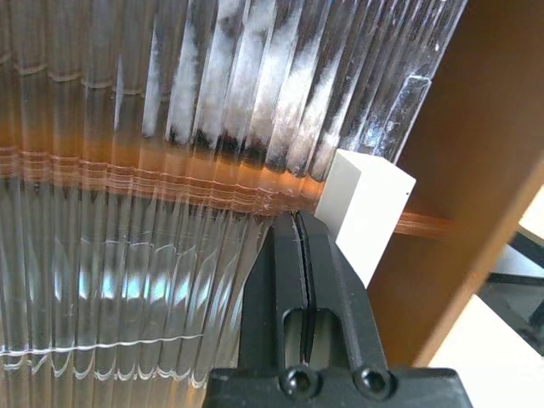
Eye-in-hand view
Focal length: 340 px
How far do you reckon the white rectangular handle seen at (363, 208) is from the point at (540, 116), in cm? Spell it out.
Eight centimetres.
What's the camera depth reading for the white rectangular handle seen at (363, 208), in cm? Spell it out.
Nine centimetres.
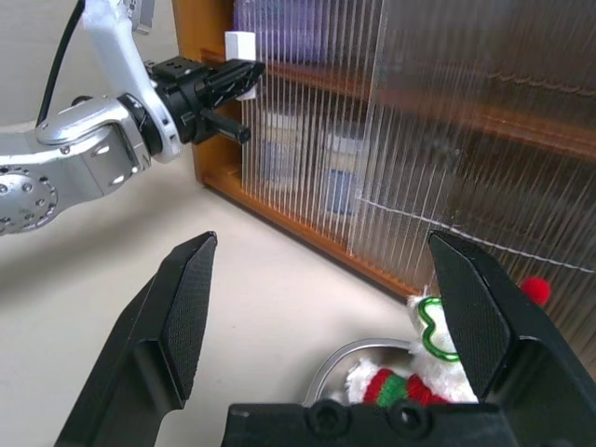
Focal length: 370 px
How far do you reckon the point at (510, 402) is from the toy seen at (415, 377), in cm? Spell it out.
Seventeen centimetres.
What's the camera depth reading for the toy seen at (415, 377), in cm? Spell it out.
Twenty-two centimetres.
